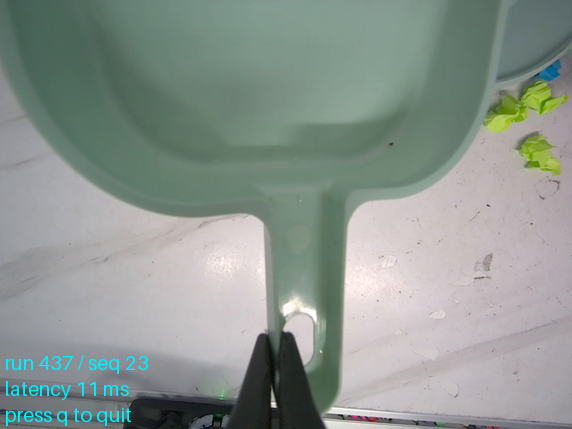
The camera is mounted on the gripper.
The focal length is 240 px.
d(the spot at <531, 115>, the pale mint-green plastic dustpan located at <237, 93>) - 0.279 meters
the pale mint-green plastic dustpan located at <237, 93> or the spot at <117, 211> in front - the pale mint-green plastic dustpan located at <237, 93>
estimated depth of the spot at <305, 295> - 0.089 meters
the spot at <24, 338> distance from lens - 0.243 meters
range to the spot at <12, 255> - 0.223 meters
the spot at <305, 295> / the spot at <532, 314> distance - 0.331 meters
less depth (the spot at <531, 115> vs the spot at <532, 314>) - the spot at <531, 115>
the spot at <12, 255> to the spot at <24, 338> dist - 0.088 meters
